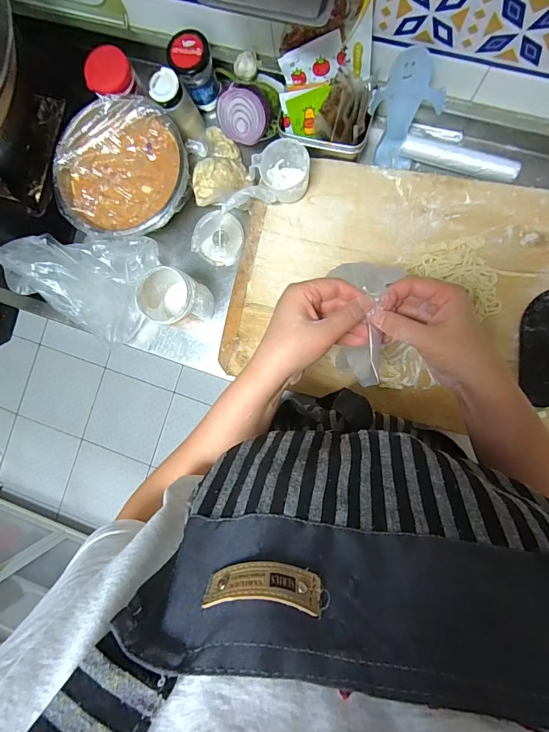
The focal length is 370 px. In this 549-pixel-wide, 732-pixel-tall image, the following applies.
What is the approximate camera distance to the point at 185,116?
0.592 meters

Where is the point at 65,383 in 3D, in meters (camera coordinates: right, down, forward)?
(-0.869, 0.073, 1.535)

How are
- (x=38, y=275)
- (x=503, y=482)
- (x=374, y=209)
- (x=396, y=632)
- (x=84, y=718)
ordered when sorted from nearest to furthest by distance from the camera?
(x=84, y=718), (x=396, y=632), (x=503, y=482), (x=38, y=275), (x=374, y=209)

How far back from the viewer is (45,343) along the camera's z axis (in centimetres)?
151.9

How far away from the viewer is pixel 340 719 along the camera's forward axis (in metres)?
0.140

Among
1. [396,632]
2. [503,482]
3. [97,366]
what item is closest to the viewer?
[396,632]

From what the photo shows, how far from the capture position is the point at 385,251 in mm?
563

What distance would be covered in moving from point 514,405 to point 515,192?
390mm

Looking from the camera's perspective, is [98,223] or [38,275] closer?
[38,275]

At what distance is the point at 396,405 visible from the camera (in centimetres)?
55.5

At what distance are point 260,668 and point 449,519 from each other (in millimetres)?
131

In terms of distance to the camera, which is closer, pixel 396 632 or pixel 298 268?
pixel 396 632

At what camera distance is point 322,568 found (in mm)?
190

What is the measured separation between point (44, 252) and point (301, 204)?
1.258 ft

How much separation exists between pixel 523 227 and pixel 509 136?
14.9cm

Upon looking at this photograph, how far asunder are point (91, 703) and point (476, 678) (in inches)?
5.88

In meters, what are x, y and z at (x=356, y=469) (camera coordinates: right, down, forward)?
(0.056, 0.071, 0.251)

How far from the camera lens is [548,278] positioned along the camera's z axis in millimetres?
533

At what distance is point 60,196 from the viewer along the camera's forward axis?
583 millimetres

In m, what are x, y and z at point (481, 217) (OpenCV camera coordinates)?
(0.306, -0.219, 0.546)

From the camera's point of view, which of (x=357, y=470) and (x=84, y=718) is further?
(x=357, y=470)

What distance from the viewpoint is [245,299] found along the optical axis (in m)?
0.592

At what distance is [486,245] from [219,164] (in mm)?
418
